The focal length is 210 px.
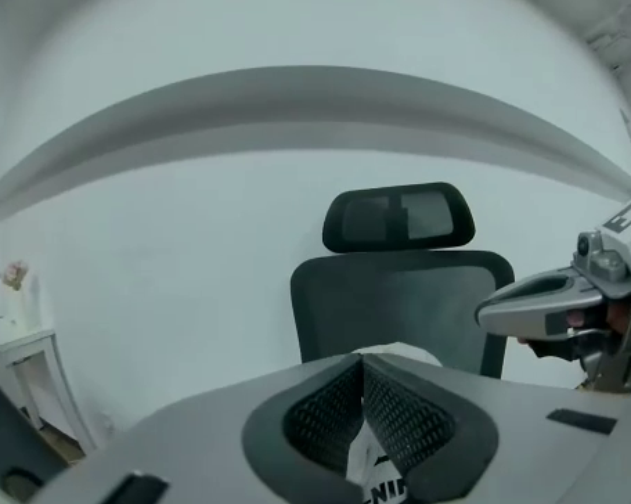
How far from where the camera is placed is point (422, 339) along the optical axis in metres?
0.430

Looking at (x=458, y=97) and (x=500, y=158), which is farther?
(x=500, y=158)

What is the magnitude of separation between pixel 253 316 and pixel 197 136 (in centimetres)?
54.3

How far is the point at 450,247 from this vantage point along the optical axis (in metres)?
0.419

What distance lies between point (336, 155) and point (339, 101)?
0.165m

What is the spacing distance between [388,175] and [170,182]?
24.74 inches

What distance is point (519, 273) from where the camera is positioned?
53.7cm

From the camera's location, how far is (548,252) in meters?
0.533

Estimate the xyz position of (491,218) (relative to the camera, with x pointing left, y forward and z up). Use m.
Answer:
(-0.583, 0.540, 0.119)

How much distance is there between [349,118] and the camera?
547 millimetres

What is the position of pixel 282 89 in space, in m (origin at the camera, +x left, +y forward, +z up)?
(0.101, 0.479, 0.427)

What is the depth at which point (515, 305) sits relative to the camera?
0.370ft

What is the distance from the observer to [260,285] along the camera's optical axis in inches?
21.76

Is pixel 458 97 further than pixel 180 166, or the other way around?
pixel 180 166

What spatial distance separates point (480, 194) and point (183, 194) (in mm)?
916

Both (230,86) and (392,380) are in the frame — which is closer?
(392,380)

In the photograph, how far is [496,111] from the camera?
0.429 m

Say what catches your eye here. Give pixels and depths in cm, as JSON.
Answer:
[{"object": "chair", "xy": [397, 267], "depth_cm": 47.1}]
